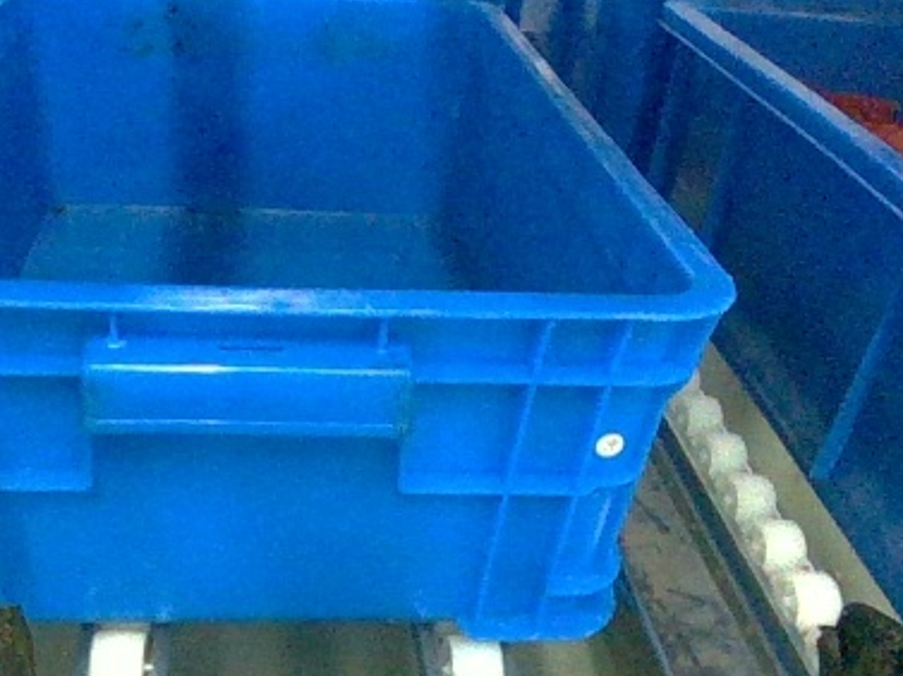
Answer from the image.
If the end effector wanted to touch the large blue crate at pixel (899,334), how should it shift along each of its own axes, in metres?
right 0.247; down 0.108; forward 0.318

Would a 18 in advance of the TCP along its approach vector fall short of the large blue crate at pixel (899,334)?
no

